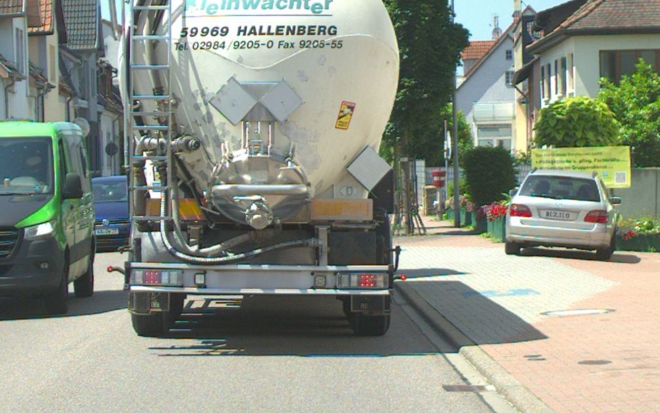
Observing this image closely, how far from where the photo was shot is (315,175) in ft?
63.3

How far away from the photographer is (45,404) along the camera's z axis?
15435 millimetres

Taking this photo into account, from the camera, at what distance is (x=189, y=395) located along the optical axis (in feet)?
53.3

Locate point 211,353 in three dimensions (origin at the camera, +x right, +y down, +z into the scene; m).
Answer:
(-1.04, 1.29, 19.97)

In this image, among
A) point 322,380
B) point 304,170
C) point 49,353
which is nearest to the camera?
point 322,380

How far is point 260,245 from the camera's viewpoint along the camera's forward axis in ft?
63.9

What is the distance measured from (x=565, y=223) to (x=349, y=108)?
18.6 metres

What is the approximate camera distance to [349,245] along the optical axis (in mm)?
19715

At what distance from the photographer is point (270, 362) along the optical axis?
19.2 m

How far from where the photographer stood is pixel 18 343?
21.5m

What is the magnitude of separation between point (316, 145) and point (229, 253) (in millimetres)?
1188

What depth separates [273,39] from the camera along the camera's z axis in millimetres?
19154

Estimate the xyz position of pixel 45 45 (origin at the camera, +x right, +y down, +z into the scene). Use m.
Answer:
(-9.27, -5.23, 73.47)

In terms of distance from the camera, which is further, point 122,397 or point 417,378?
point 417,378

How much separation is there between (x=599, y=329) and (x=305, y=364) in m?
3.86

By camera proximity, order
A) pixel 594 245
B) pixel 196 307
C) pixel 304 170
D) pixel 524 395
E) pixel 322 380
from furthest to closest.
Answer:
pixel 594 245 > pixel 196 307 > pixel 304 170 > pixel 322 380 > pixel 524 395

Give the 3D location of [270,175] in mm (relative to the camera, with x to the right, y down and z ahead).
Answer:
(-507, -265, 19175)

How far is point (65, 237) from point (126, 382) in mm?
9173

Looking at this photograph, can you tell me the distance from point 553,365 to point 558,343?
2.02 m

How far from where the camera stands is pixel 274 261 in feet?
63.3

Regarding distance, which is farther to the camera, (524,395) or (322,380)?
(322,380)

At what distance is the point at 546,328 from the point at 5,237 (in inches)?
276

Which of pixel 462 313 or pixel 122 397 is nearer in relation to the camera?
pixel 122 397
